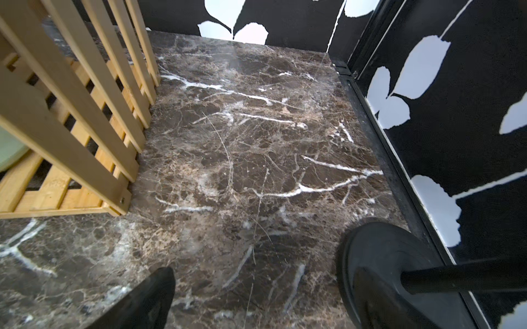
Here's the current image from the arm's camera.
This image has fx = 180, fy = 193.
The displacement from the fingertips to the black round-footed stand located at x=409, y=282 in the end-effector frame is 5.0 inches right, 2.6 inches down and 1.6 inches forward.
